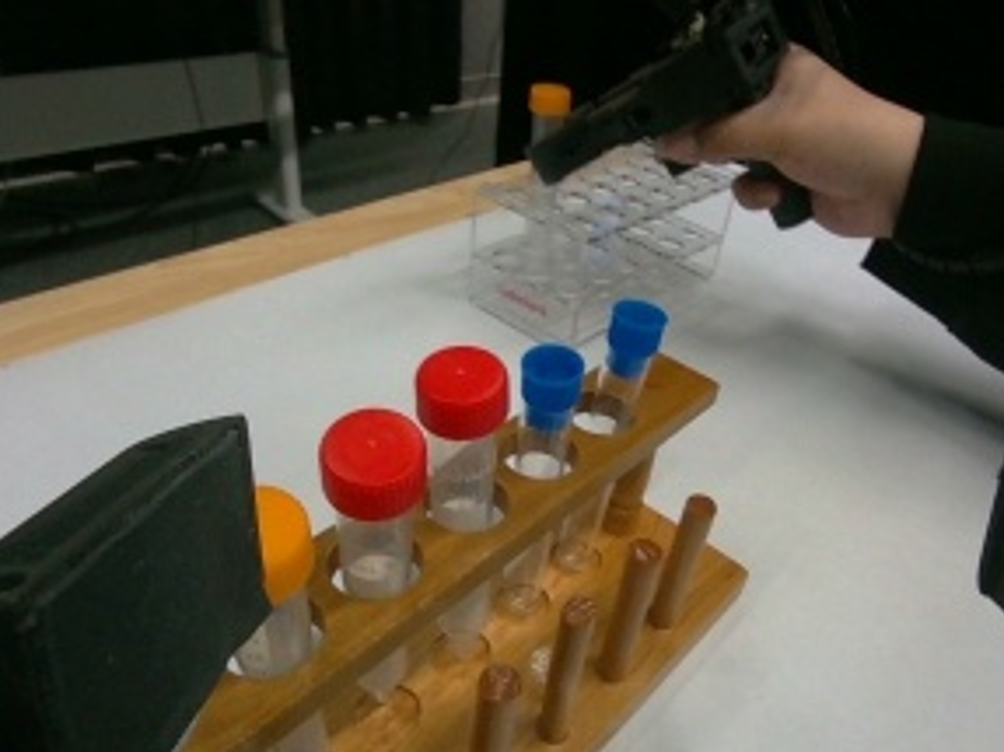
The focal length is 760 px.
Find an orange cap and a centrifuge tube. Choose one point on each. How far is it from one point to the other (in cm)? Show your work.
Orange cap: pixel (285, 522), depth ~ 13.9 cm
Centrifuge tube: pixel (460, 376), depth ~ 16.8 cm
Difference across the image ~ 4.0 cm
Depth difference = 16.8 - 13.9 = 2.9 cm
Straight-line distance = sqrt(difference across the image**2 + depth difference**2) = sqrt(4.0**2 + 2.9**2) = 4.9 cm
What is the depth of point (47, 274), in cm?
159.9
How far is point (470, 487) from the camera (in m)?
0.184
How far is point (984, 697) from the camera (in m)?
0.273
